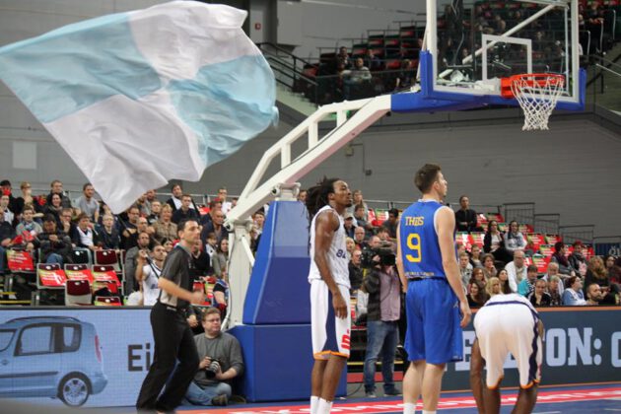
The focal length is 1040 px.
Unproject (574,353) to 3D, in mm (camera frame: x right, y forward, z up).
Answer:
(4005, 15867, -2223)

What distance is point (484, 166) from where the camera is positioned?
93.1ft

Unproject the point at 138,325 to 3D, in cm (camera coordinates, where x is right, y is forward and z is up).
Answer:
(-209, 1266, -144)

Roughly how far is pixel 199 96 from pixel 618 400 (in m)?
6.93

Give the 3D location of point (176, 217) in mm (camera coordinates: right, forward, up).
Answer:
(-2493, 19500, -193)

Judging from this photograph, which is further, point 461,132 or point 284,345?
point 461,132

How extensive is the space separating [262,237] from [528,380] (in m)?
5.23

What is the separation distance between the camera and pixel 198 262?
1762cm

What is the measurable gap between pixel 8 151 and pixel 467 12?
12.9 meters

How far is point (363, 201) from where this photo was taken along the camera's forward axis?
80.2ft

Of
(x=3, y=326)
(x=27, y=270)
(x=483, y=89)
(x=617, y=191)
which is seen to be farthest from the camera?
(x=617, y=191)

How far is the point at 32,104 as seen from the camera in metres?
8.79

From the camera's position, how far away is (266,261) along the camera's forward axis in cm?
1280

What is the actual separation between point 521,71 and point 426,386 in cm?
765

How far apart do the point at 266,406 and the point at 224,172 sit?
18059mm

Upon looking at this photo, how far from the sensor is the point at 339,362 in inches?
345

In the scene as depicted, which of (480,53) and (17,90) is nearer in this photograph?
(17,90)

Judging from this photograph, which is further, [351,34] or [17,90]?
[351,34]

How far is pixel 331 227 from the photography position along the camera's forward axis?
29.6 ft

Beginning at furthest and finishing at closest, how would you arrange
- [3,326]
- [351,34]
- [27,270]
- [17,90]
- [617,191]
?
[351,34]
[617,191]
[27,270]
[3,326]
[17,90]

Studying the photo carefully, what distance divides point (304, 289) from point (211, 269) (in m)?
5.10

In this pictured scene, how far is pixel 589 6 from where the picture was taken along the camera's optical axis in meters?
29.7

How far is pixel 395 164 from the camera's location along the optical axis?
29.2 meters
